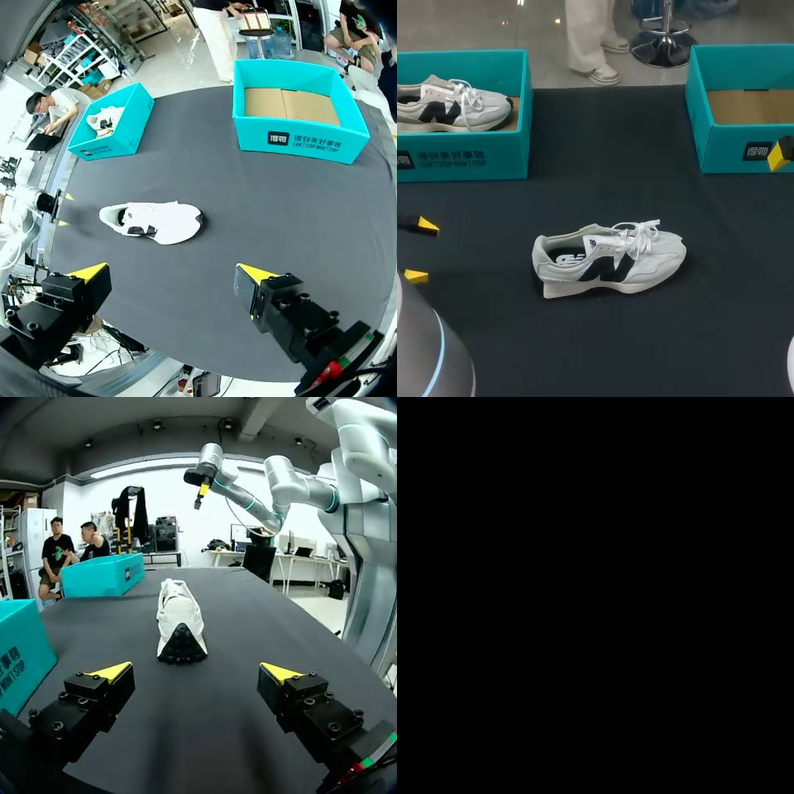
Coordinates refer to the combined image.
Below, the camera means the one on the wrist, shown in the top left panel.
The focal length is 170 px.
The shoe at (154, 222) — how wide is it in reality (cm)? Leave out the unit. 10.5
